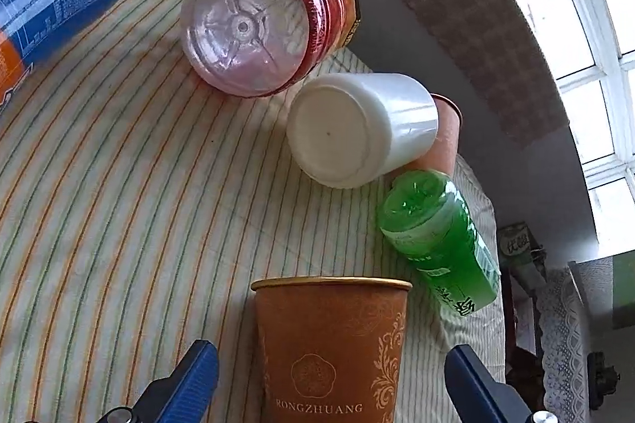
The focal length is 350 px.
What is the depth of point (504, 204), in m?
0.724
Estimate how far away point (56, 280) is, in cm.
10.1
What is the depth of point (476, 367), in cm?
9.3
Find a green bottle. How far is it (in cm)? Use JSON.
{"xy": [423, 214], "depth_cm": 22.9}
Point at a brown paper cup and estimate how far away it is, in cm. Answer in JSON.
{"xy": [331, 336], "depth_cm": 12.4}
